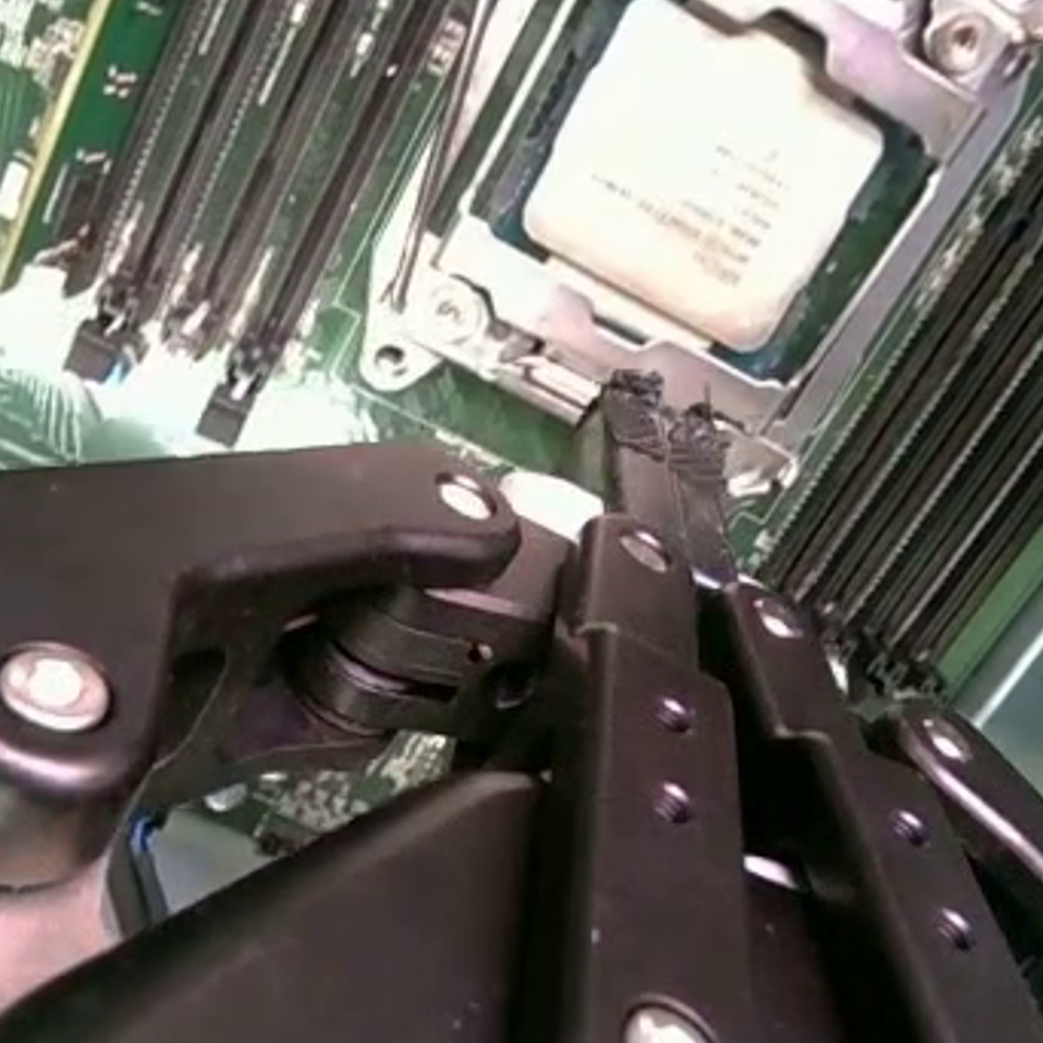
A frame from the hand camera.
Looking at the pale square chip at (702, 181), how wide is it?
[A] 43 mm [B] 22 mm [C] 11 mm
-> A
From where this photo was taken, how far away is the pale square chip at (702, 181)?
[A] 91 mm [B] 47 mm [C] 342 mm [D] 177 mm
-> D
